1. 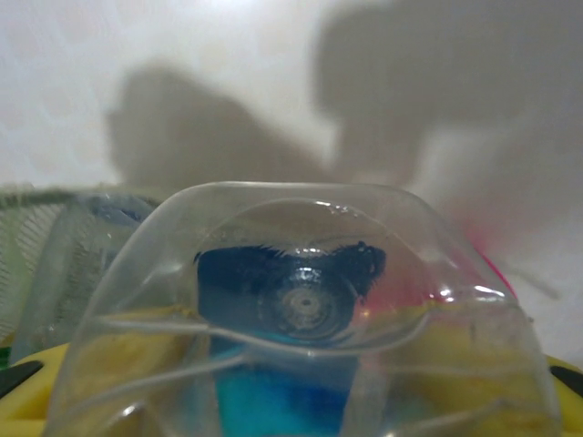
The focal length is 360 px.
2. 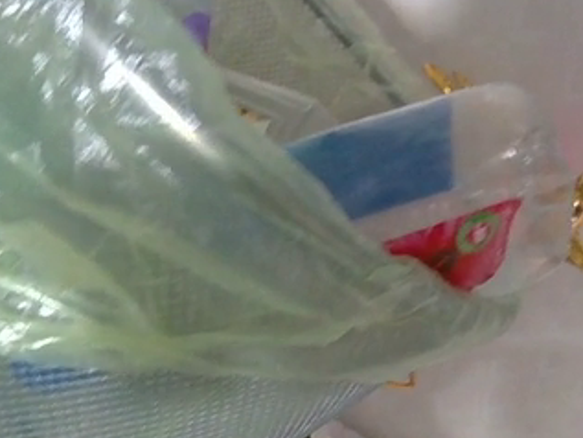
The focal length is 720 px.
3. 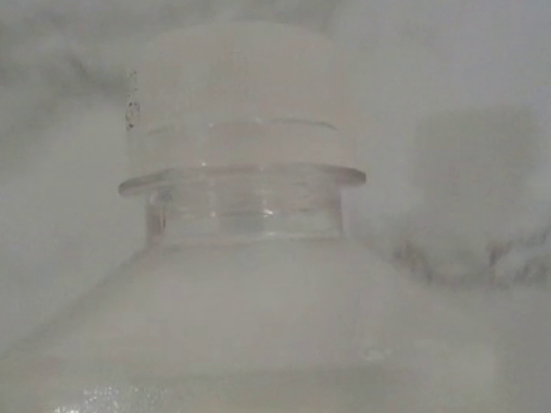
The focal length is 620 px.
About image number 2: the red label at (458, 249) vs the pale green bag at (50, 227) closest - The pale green bag.
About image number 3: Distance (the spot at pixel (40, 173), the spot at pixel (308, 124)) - 0.13 m.
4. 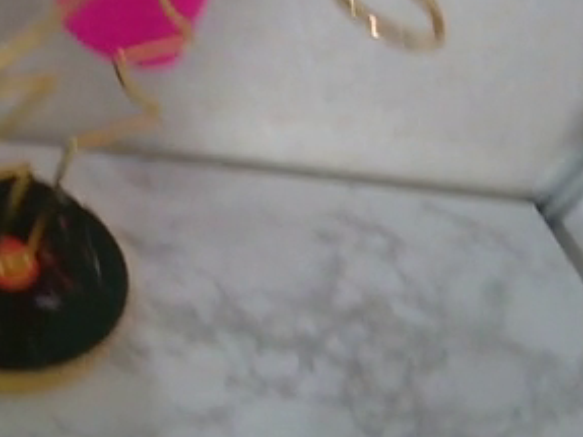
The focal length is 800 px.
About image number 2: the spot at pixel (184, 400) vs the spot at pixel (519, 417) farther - The spot at pixel (519, 417).
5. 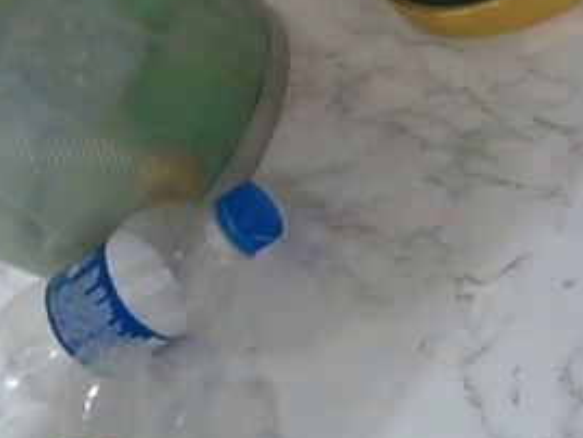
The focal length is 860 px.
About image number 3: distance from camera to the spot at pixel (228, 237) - 0.07 m.
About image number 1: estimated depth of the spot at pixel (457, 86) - 0.27 m.
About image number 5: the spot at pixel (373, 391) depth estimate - 0.34 m.
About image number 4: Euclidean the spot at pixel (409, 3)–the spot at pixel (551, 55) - 0.18 m.
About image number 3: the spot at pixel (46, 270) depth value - 0.18 m.
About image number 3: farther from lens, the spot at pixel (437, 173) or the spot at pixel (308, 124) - The spot at pixel (437, 173).
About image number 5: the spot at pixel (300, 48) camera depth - 0.47 m.
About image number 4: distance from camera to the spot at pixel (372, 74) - 0.65 m.
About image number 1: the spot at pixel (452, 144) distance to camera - 0.31 m.
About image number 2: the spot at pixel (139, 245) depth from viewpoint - 0.15 m.
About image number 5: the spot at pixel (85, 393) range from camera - 0.40 m.
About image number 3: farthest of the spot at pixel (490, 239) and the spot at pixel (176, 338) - The spot at pixel (490, 239).
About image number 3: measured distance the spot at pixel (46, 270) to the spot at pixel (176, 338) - 0.13 m.
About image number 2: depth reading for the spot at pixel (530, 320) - 0.64 m.
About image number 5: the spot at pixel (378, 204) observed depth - 0.38 m.
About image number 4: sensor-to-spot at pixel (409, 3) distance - 0.59 m.
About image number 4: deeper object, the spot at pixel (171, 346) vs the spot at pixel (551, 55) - The spot at pixel (551, 55).
